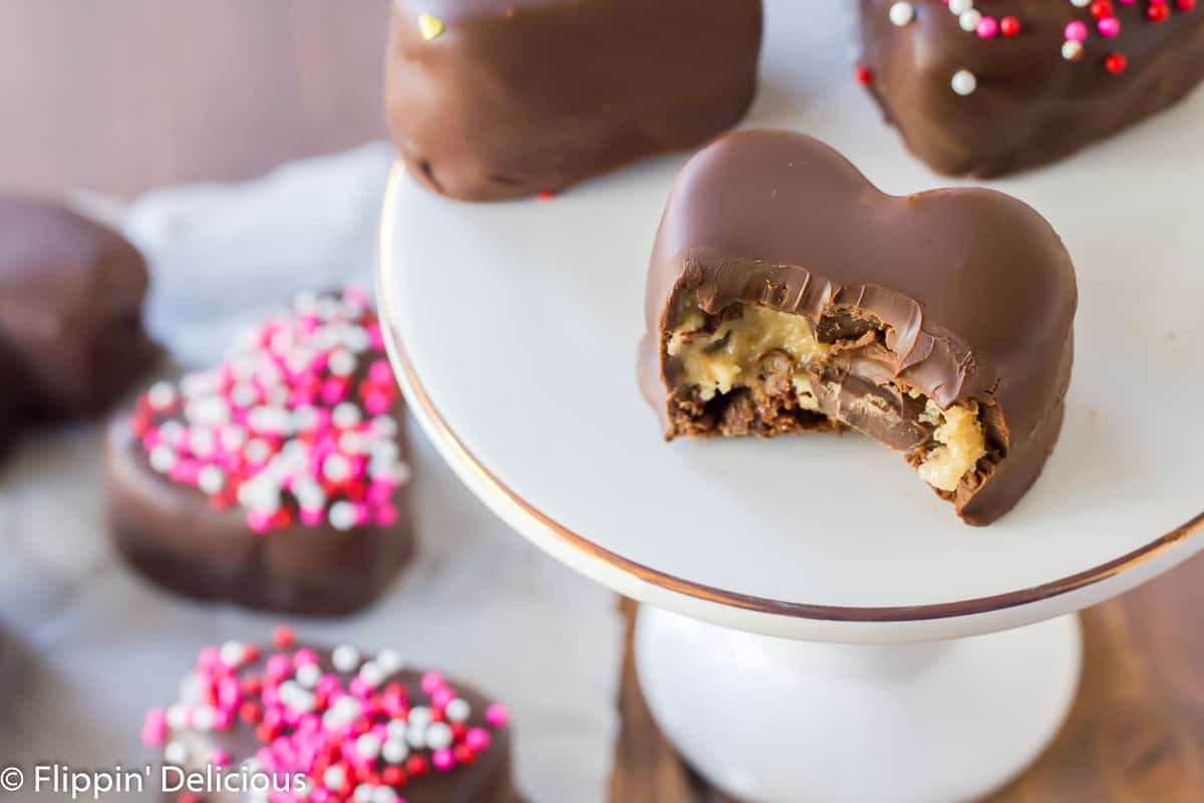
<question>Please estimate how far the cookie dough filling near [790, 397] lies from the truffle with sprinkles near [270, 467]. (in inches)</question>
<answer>approx 4.1 in</answer>
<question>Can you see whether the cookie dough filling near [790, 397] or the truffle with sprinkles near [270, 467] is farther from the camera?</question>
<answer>I think the truffle with sprinkles.</answer>
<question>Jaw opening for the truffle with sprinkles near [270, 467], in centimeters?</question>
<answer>4.8 cm or so.</answer>
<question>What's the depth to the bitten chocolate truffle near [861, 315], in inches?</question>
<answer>Close to 8.8 in.</answer>
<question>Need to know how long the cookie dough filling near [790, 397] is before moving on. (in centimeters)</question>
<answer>About 3.7 cm.</answer>
